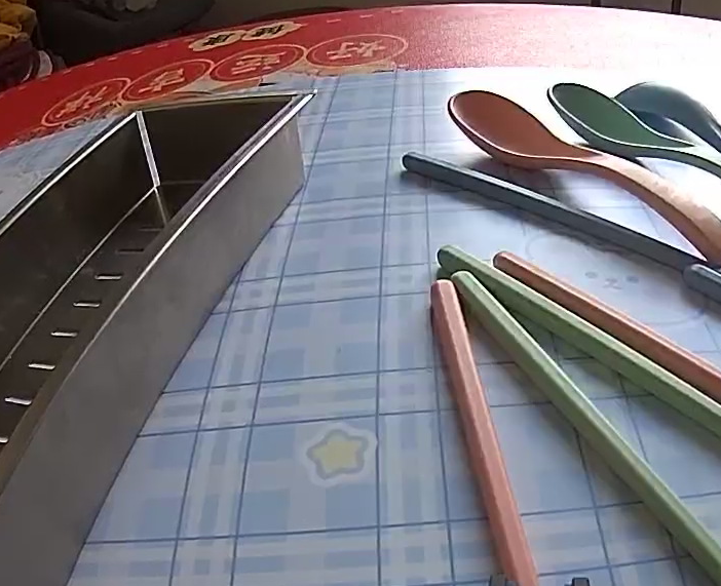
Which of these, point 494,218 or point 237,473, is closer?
point 237,473

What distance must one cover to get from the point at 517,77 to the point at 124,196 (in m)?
0.232

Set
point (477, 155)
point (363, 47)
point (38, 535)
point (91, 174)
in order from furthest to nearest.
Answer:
1. point (363, 47)
2. point (477, 155)
3. point (91, 174)
4. point (38, 535)

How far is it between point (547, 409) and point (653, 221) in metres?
0.111

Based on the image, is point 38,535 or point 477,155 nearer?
point 38,535

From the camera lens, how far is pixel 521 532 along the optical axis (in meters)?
0.127

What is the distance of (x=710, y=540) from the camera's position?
0.116 m

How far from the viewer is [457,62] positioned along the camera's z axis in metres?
0.396

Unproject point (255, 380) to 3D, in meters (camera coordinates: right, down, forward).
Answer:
(-0.031, 0.024, 0.183)

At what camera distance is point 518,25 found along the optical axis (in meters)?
0.469

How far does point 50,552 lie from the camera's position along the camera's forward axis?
131 millimetres

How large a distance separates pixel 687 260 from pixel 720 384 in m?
0.061

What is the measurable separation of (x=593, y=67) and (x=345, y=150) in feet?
0.628

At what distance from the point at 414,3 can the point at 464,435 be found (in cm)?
119.9

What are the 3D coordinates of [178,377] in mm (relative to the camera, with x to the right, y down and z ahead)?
(-57, 23, 189)

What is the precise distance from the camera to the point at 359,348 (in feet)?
0.612

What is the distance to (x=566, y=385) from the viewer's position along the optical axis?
0.157 metres

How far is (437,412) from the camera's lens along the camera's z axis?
0.163m

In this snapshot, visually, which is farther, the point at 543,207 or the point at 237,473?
the point at 543,207

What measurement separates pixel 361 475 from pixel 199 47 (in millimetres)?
479

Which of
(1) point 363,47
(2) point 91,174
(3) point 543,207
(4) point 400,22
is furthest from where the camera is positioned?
(4) point 400,22

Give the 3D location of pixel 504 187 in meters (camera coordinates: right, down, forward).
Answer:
(0.054, -0.042, 0.240)

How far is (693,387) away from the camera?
0.155 meters
